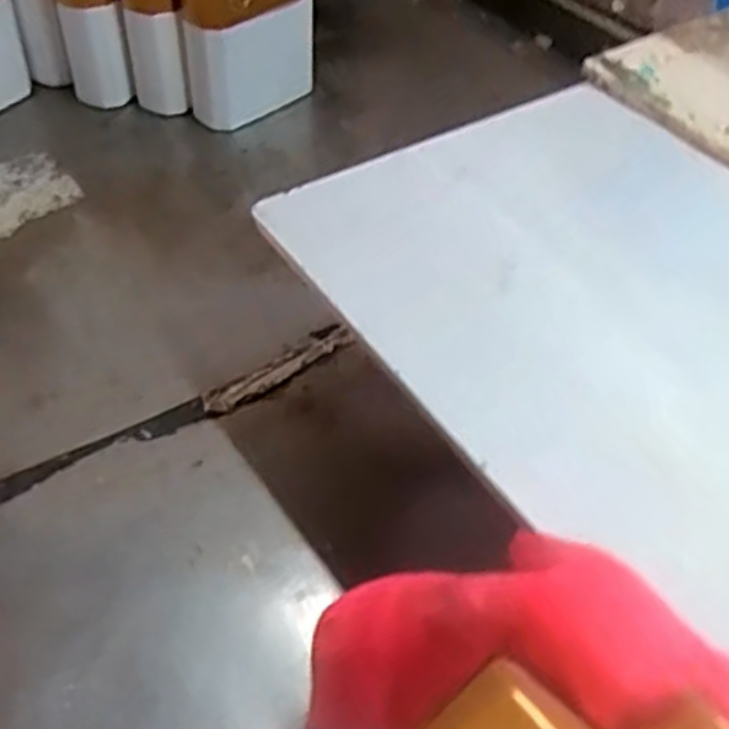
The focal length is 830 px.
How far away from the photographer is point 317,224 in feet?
1.443

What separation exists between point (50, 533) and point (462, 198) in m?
0.291

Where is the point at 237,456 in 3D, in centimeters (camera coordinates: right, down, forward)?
(-7.5, 5.4, 48.2)

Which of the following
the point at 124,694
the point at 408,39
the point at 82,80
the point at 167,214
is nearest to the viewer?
the point at 124,694

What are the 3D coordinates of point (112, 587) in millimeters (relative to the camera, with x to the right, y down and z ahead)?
(-128, 113, 413)

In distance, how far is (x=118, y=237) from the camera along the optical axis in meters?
0.601

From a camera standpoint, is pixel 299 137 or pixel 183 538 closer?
pixel 183 538

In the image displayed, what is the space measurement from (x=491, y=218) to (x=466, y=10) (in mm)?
410

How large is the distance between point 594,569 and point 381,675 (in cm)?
9.2

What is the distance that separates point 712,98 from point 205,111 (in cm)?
39.4

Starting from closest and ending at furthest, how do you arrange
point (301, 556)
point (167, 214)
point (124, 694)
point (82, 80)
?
point (124, 694)
point (301, 556)
point (167, 214)
point (82, 80)

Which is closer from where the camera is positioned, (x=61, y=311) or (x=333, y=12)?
(x=61, y=311)

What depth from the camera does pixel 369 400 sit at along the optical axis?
0.511 meters

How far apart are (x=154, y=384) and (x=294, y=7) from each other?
33.3 cm

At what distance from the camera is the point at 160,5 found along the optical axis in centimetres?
63.5

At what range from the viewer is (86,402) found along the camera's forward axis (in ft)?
1.628

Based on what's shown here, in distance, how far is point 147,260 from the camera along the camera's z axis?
58.1 centimetres

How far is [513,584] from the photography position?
0.278 metres

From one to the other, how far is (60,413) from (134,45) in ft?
1.111

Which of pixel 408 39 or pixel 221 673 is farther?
pixel 408 39

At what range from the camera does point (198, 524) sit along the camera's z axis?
445mm

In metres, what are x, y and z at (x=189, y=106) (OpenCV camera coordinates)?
(-0.151, -0.221, 0.703)

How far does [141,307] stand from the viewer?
0.553 metres
